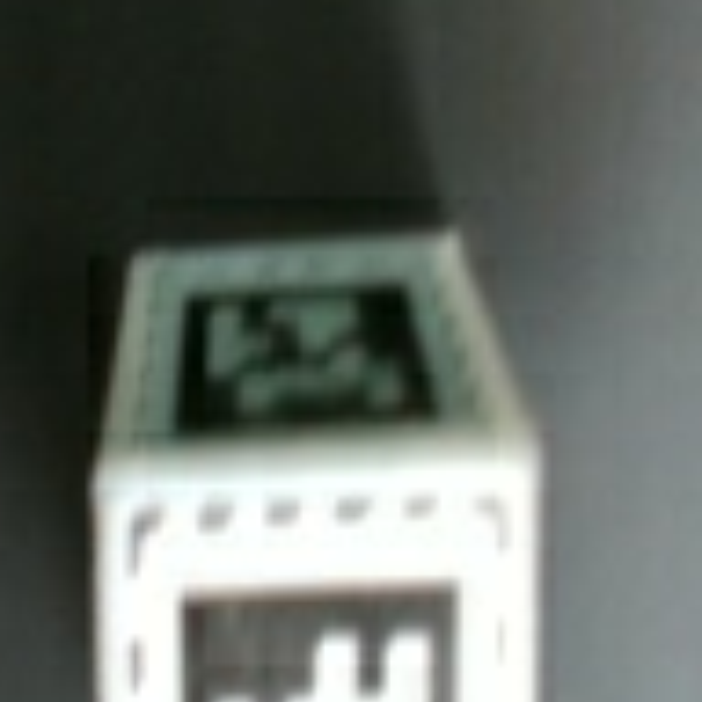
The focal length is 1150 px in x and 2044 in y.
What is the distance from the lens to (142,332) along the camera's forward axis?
9.5 centimetres

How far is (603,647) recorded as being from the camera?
11.8cm

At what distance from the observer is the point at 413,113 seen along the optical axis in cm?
10.7

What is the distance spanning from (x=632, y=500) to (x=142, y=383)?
5.1 centimetres

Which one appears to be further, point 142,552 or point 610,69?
point 610,69

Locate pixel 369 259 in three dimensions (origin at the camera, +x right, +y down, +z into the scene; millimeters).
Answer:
(2, -5, 106)

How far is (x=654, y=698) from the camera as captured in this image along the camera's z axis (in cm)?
12.0

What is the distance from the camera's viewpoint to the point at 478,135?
0.11 metres

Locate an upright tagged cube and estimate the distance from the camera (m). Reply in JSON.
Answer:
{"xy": [318, 625], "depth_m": 0.082}

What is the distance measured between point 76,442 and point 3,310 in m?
0.01

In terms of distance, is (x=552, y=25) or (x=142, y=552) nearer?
(x=142, y=552)

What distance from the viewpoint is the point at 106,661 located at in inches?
3.19

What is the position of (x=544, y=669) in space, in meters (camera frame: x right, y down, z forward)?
(0.019, 0.017, 0.118)

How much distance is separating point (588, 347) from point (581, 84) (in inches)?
0.56

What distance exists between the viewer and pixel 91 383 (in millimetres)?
108

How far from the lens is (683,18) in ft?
0.35

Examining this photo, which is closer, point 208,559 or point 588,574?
point 208,559

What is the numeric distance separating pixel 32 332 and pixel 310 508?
3.8 centimetres
